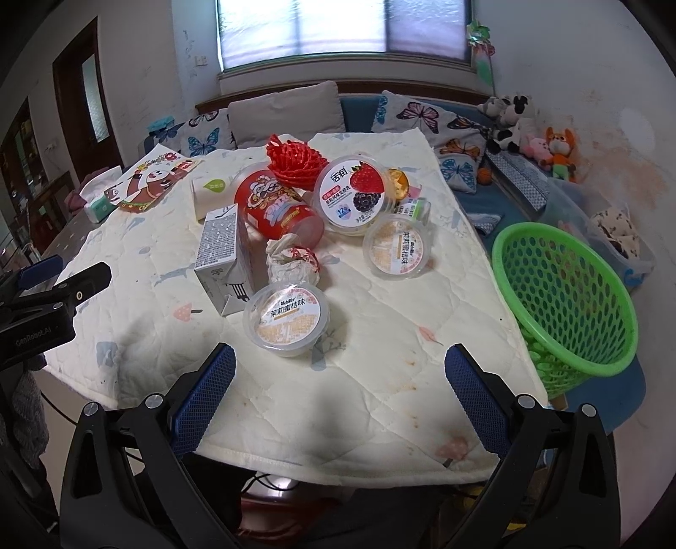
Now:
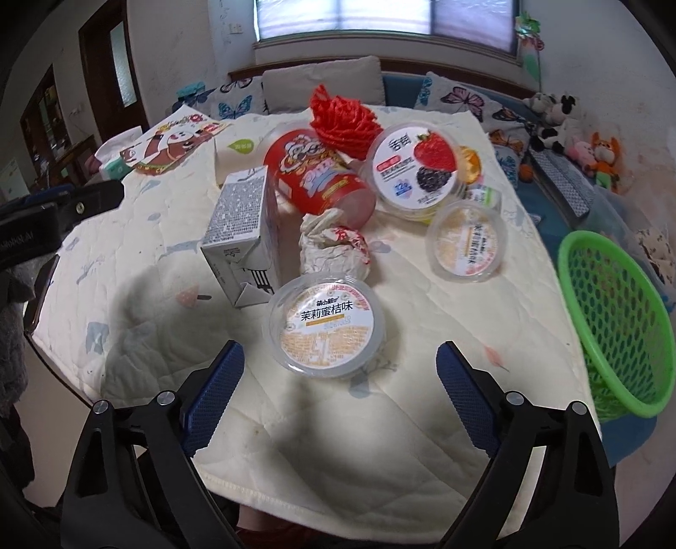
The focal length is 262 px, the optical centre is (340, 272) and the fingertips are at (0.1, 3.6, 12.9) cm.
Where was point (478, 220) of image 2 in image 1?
[405, 229]
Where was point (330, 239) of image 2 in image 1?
[287, 256]
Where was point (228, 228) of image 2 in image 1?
[213, 254]
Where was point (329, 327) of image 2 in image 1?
[290, 318]
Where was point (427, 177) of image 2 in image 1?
[362, 200]
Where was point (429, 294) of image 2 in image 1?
[370, 291]
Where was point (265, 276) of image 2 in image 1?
[242, 288]
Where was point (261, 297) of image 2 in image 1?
[241, 306]
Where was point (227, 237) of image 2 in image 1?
[213, 261]
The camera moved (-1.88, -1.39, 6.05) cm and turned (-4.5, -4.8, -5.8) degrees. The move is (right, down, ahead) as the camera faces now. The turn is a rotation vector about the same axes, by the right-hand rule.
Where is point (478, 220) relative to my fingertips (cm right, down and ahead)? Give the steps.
In image 1: (405, 229)
Lens distortion: too large to triangulate
Estimated depth ≈ 18.9 cm
Right of the camera ≈ 11.3 cm
Down from the camera ≈ -4.3 cm
From the fingertips = (right, down, depth) - fingertips = (11.3, -4.3, 18.9) - (0.1, 3.6, 12.9) = (11.2, -7.9, 6.0) cm
Would closing now pinch that exact spot? no
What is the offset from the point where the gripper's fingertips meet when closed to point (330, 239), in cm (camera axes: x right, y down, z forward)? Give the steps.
In image 1: (287, 256)
Lens distortion: small
Without the rotation = (287, 256) rotated by (4.5, 4.8, 5.8) degrees = (312, 231)
Shift in x = 312 - 330 = -18 px
Pixels from centre = 312 - 340 = -28 px
Depth = (focal length · move right - pixels from centre · move ahead) / shift = (262 · (-1.88) - (-28) · 6.05) / (-18) = (-492.56 - (-169.4)) / (-18) = -323.16 / (-18) = 18.0 cm
Right of the camera = (x - centre x) · depth / focal length = (330 - 340) · 18.0 / 262 = -0.7 cm
Down from the camera = (y - centre y) · depth / focal length = (239 - 272) · 18.0 / 262 = -2.3 cm
From the fingertips = (right, down, depth) - fingertips = (-0.7, -2.3, 18.0) - (0.1, 3.6, 12.9) = (-0.8, -5.9, 5.1) cm
Would closing now pinch that exact spot? no
